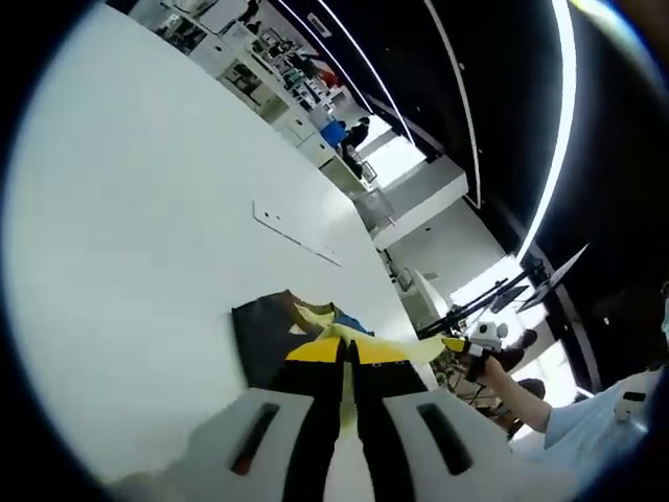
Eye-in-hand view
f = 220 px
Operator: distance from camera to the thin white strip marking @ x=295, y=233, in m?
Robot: 0.456 metres
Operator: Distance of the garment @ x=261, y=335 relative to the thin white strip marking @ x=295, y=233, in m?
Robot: 0.266 metres
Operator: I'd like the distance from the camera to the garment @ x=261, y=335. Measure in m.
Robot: 0.221 metres
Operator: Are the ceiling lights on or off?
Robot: The ceiling lights are on.
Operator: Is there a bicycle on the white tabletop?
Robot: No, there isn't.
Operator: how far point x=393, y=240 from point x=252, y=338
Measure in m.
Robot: 4.797 metres
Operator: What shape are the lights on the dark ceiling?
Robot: They are long, thin strips.
